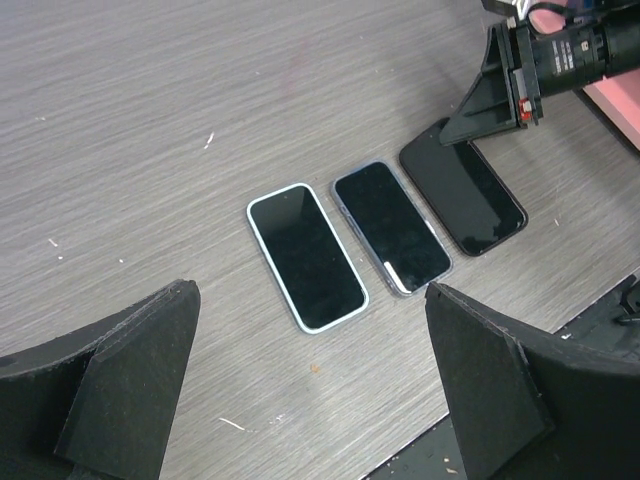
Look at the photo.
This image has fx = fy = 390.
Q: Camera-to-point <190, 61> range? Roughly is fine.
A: Looks like 18 in.
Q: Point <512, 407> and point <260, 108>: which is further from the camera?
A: point <260, 108>
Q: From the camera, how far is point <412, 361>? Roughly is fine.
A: Around 15 in.
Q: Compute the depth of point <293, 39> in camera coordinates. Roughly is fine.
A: Approximately 20 in.
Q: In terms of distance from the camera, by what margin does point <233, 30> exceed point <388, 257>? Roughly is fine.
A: That's about 3 in.
